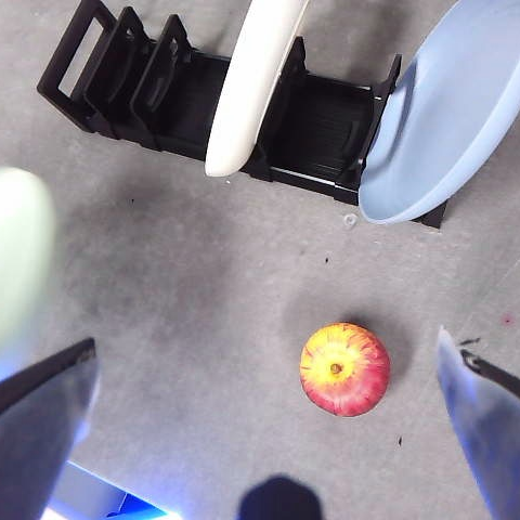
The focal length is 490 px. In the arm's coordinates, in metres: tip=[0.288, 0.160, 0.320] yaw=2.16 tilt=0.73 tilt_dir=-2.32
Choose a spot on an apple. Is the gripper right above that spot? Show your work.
Apple: at (346, 369)
Going straight down, the gripper lands at: (340, 405)
Offset right in the picture ≈ 0.008 m
Offset up in the picture ≈ 0.023 m
Picture right, in the arm's axes = (cos(yaw), sin(yaw)) = (cos(2.16), sin(2.16)) = (-0.556, 0.831)
Picture up, in the arm's axes = (-sin(yaw), cos(yaw)) = (-0.831, -0.556)
Move = offset right * picture right + offset up * picture up = 0.008 * (-0.556, 0.831) + 0.023 * (-0.831, -0.556) = (-0.024, -0.006) m
New position = tip + move = (0.288, 0.160) + (-0.024, -0.006) = (0.264, 0.154) m
Distance to move = sqrt((-0.024)^2 + (-0.006)^2) = 0.025 m
Lined up (within 0.02 m)? 0.025 >= 0.02, so no
